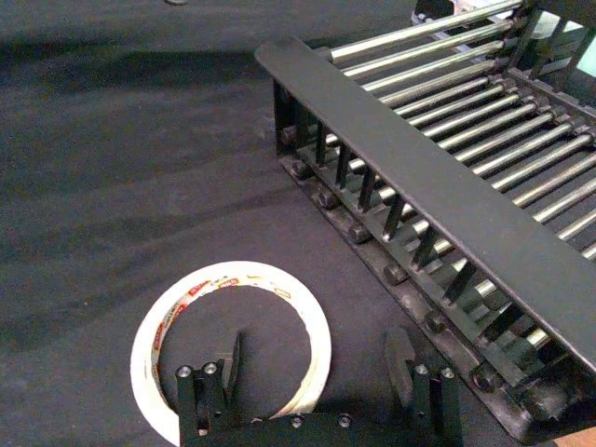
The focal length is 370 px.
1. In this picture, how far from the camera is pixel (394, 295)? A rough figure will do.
Roughly 20 cm.
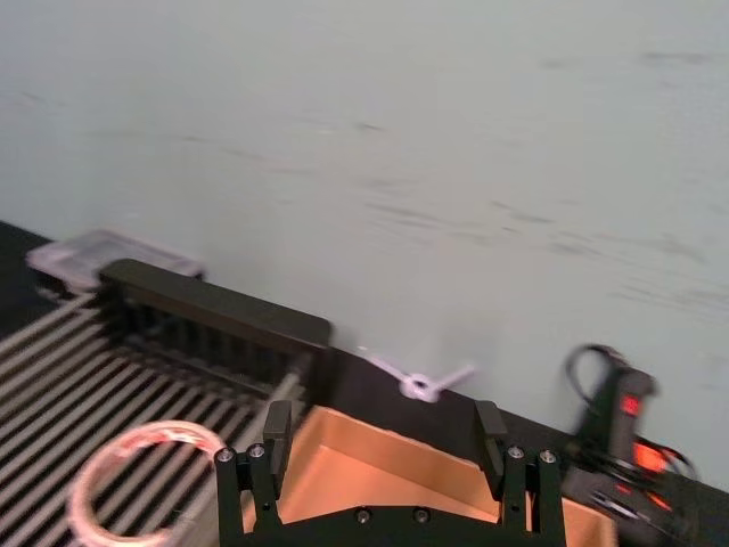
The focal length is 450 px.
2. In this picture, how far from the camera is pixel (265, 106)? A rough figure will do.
Roughly 36 cm.
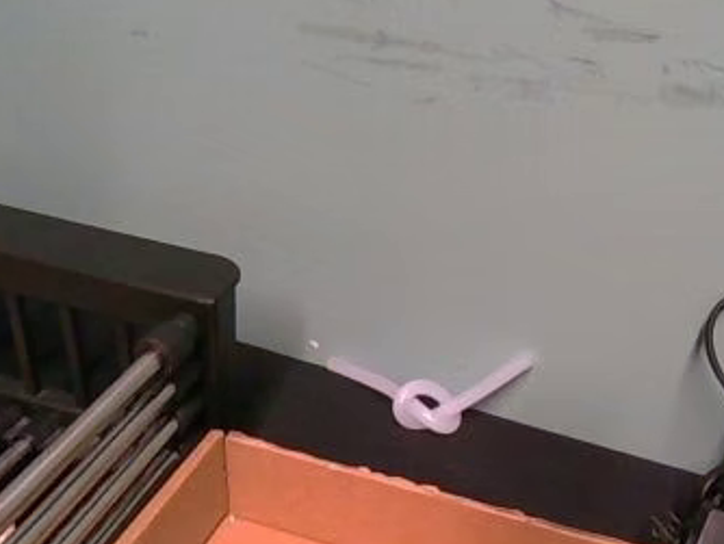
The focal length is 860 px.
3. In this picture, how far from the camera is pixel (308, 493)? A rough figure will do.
Roughly 31 cm.
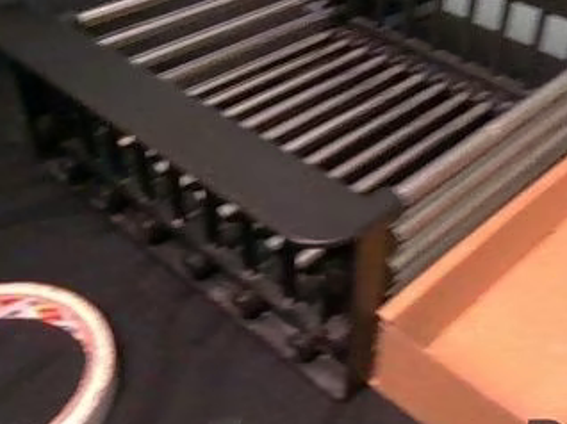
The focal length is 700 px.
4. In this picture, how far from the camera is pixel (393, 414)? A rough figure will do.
Roughly 25 cm.
